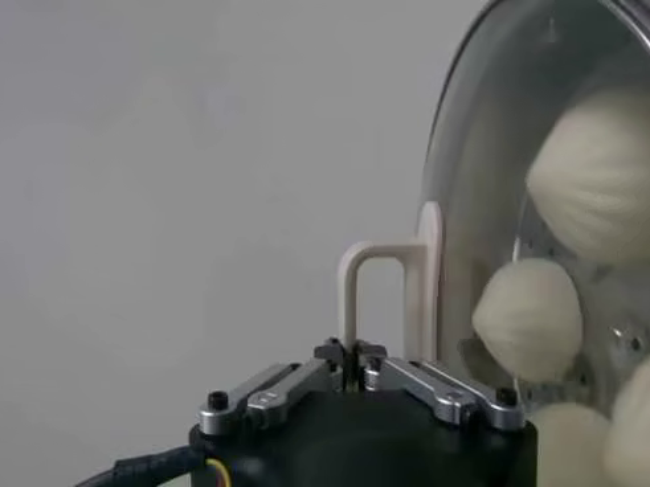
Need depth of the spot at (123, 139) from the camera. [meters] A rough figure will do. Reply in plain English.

0.51 metres, roughly.

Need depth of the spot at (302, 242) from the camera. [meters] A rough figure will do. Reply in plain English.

0.53 metres, roughly.

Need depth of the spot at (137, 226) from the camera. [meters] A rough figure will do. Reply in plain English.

0.52 metres, roughly.

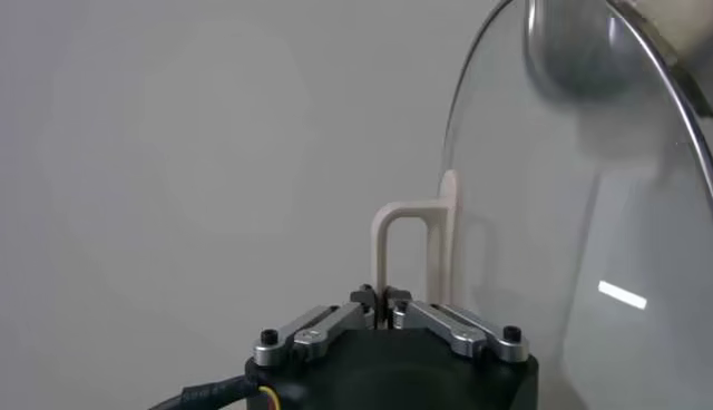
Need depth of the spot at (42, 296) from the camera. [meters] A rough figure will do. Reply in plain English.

0.59 metres, roughly.

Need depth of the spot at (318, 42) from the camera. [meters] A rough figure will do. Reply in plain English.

0.51 metres, roughly.

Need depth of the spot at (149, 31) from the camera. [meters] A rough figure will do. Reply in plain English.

0.50 metres, roughly.

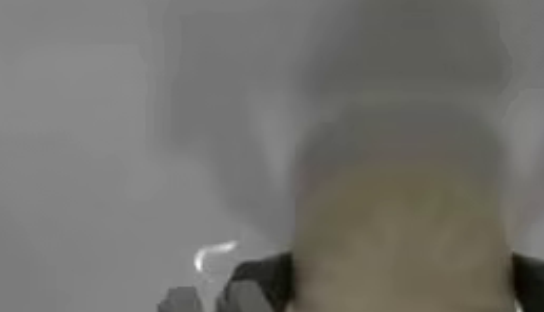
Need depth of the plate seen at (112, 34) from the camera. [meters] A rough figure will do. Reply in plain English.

0.23 metres, roughly.

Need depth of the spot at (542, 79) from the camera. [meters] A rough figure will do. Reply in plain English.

0.23 metres, roughly.

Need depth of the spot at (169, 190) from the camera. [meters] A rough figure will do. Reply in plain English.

0.24 metres, roughly.

